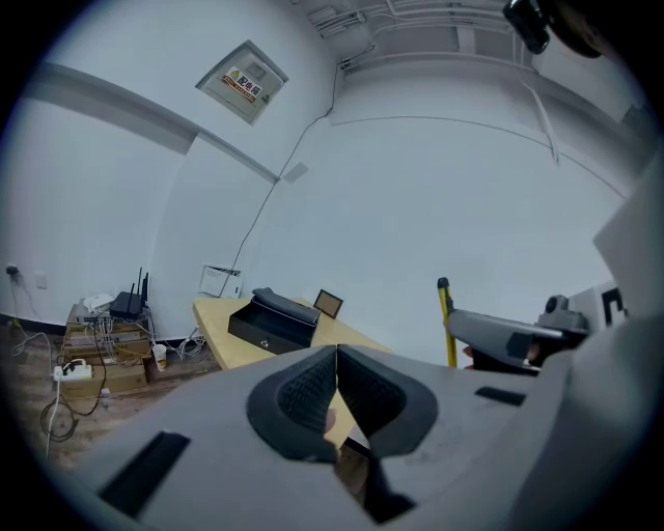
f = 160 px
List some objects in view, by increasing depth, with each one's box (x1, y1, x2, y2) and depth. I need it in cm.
black box: [228, 299, 317, 355], 49.6 cm
small picture frame: [313, 289, 343, 318], 84.6 cm

